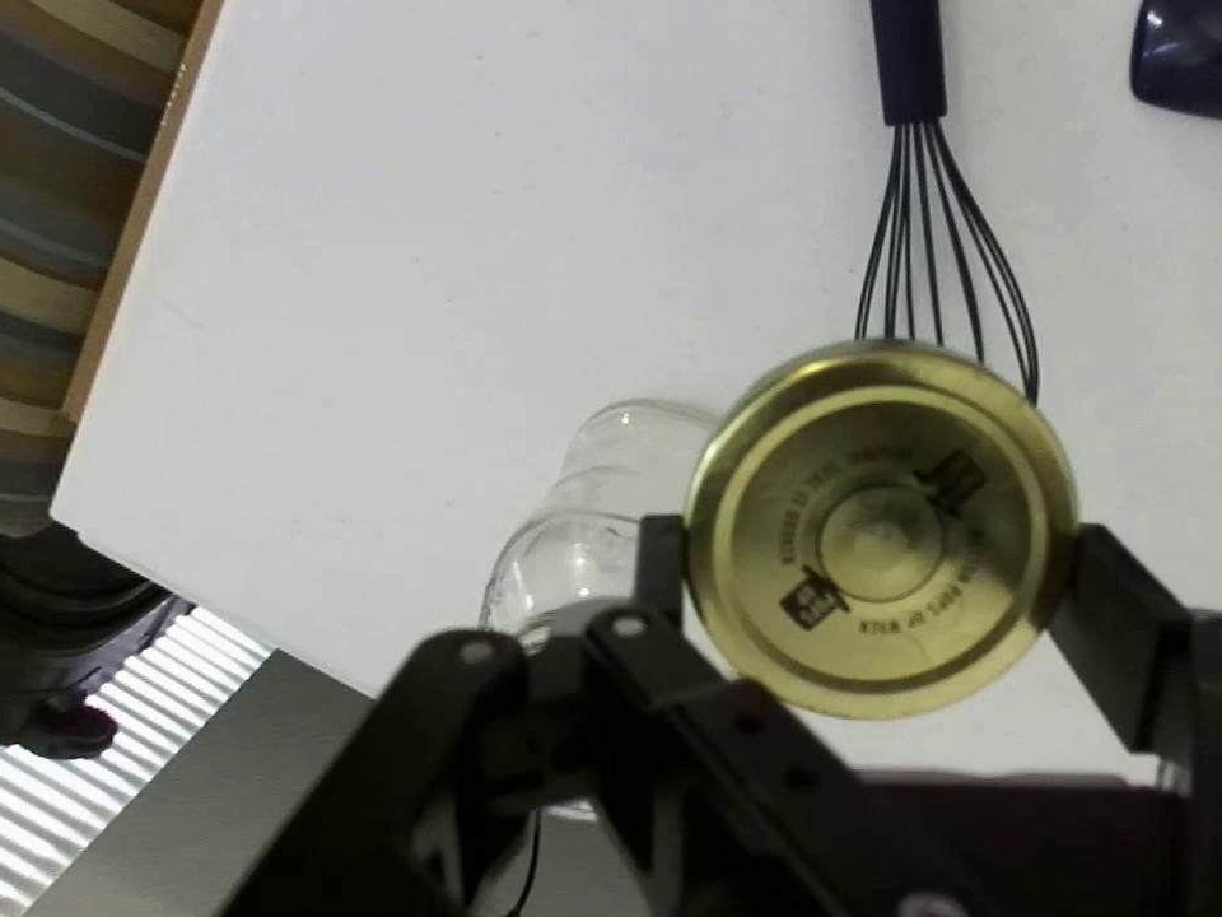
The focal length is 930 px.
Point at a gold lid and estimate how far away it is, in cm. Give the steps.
Position in the image: (881, 501)
Endpoints: (686, 529), (1074, 529)
Apparent span = 1074 - 686 = 388 px
Real span: about 6.4 cm
Depth = focal length * real span / apparent span = 930 * 6.4 / 388 = 15.3 cm
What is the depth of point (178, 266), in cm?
38.8
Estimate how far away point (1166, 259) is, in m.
0.351
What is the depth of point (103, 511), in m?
0.434
